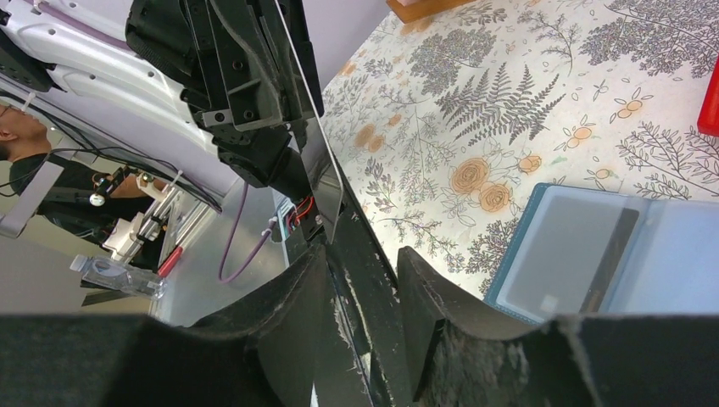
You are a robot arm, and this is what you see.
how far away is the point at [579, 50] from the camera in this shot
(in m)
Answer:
0.324 meters
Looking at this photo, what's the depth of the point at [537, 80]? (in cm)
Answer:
34.3 centimeters
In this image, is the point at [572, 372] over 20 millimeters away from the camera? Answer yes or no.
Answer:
yes
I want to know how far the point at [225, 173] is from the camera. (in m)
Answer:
0.812 meters
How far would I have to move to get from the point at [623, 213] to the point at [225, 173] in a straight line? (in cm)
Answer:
75.5 centimeters
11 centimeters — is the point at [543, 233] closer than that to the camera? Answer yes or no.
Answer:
no
